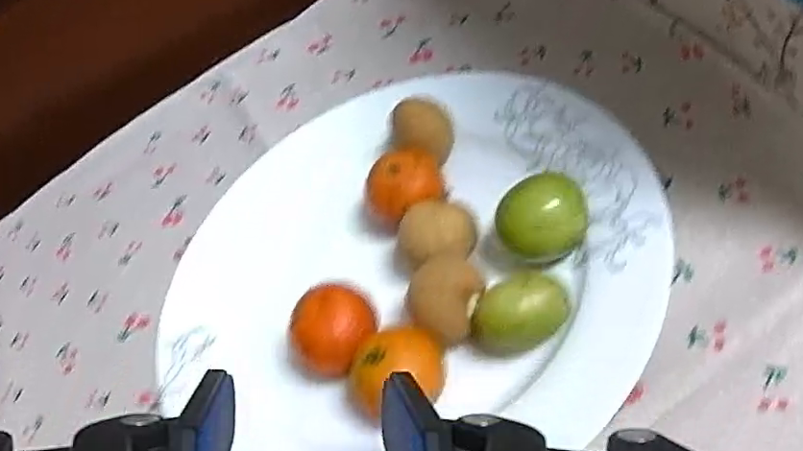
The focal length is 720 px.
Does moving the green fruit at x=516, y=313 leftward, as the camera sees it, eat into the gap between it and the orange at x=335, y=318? yes
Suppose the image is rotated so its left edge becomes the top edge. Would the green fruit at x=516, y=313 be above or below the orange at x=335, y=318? below
